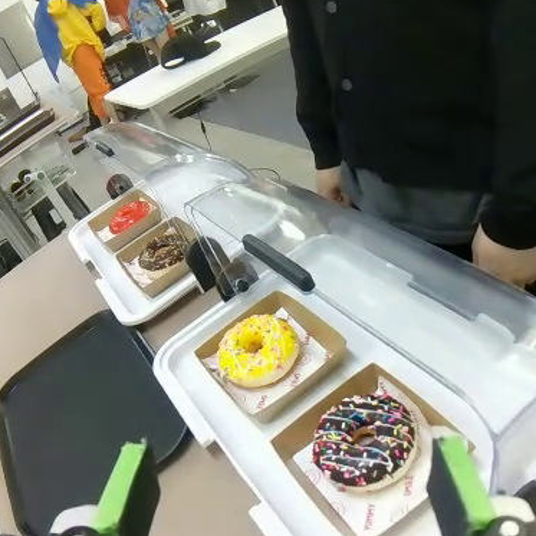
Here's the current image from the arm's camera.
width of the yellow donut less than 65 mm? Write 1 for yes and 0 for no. 0
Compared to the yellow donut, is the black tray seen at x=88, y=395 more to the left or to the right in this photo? left
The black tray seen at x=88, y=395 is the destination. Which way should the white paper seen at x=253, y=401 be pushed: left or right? left
